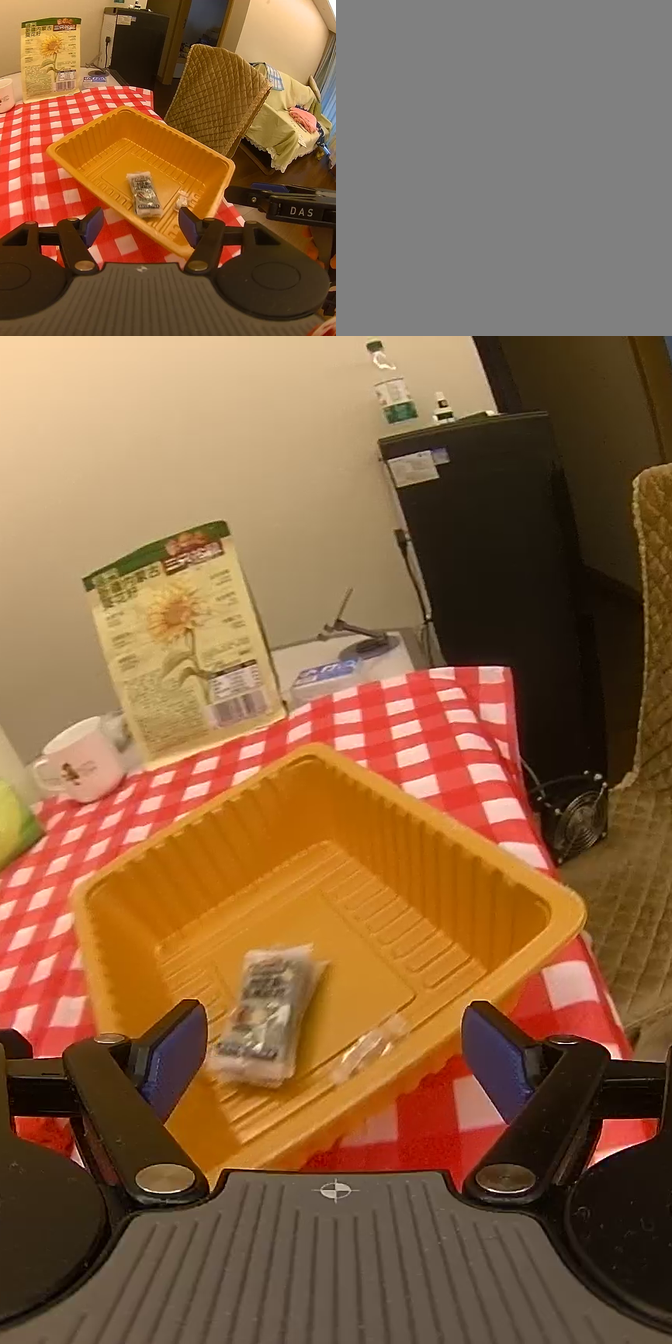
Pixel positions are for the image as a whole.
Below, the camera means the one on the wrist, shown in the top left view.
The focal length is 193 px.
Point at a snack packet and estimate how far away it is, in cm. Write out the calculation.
Pixel: (144, 198)
Endpoints: (132, 198), (155, 192)
Size in the image = sqrt((155 - 132)^2 + (198 - 192)^2) = 24 px
Real size ≈ 3.9 cm
Depth = focal length * real size / size in the image = 193 * 3.9 / 24 = 31.4 cm
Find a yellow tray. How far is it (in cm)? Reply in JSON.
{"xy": [84, 134], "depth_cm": 34.5}
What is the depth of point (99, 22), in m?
0.945
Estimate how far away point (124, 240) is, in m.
0.273
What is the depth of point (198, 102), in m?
0.848
